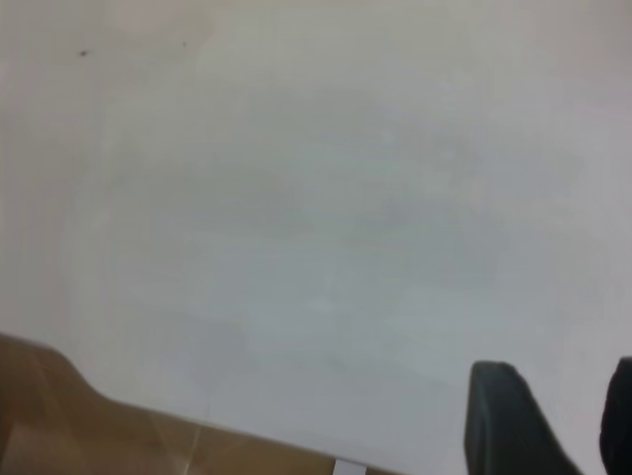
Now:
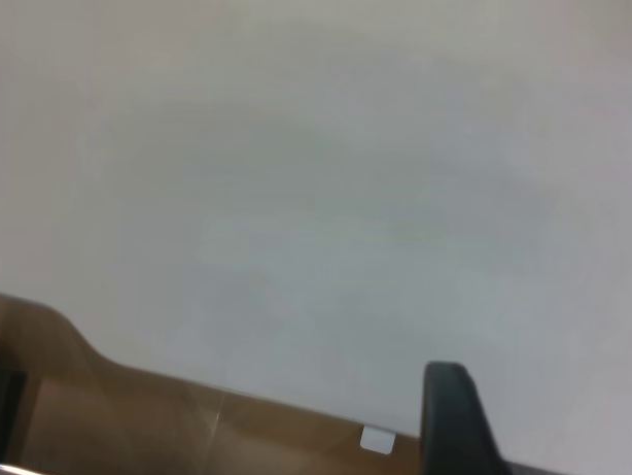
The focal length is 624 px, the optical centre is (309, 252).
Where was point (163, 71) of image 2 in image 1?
[161, 139]
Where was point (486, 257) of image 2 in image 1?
[444, 308]
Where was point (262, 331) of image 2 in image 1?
[245, 372]
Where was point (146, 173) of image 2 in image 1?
[144, 229]
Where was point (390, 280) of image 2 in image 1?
[360, 328]
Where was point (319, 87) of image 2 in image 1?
[299, 156]
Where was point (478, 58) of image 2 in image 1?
[437, 135]
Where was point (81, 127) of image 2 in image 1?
[86, 186]
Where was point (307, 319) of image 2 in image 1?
[285, 362]
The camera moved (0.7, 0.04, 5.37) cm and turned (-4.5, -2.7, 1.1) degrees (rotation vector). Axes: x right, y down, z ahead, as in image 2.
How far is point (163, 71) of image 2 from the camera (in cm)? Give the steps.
Same point in image 1: (161, 139)
Lens distortion: small
Without the rotation = (161, 139) rotated by (4.5, 2.7, -1.1) degrees = (187, 92)
Shift in x = 187 - 163 = 24 px
Pixels from centre = 187 - 309 = -122 px
Depth = (focal length × move right - pixels from centre × move ahead) / shift = (624 × 0.7 - (-122) × 5.37) / 24 = (436.8 - (-655.14)) / 24 = 1091.94 / 24 = 45.5 cm
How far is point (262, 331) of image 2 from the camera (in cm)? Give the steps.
Same point in image 1: (245, 372)
Lens distortion: small
Without the rotation = (245, 372) rotated by (4.5, 2.7, -1.1) degrees = (277, 322)
Shift in x = 277 - 262 = 15 px
Pixels from centre = 277 - 309 = -32 px
Depth = (focal length × move right - pixels from centre × move ahead) / shift = (624 × 0.7 - (-32) × 5.37) / 15 = (436.8 - (-171.84)) / 15 = 608.64 / 15 = 40.6 cm
